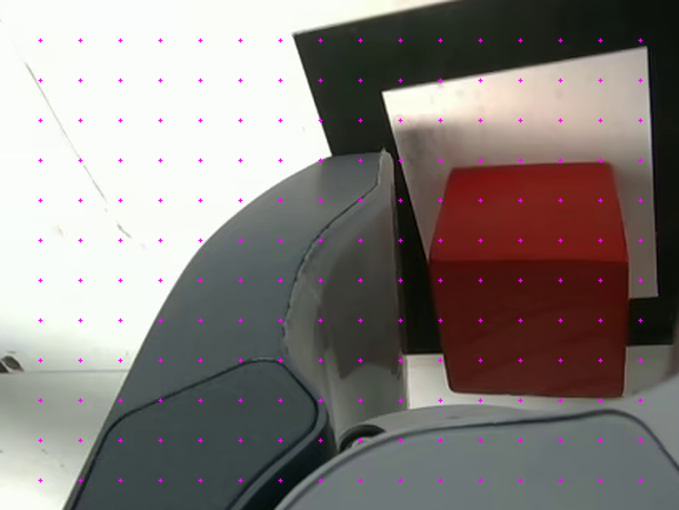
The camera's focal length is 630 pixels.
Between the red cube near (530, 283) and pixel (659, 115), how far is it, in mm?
53 mm
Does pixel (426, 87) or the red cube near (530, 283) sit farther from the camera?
Pixel (426, 87)
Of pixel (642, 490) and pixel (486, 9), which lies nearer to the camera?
Pixel (642, 490)
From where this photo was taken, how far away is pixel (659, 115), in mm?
136 mm
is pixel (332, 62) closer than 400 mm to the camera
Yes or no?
Yes
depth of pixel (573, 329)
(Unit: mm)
124 mm
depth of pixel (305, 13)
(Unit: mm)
145 mm
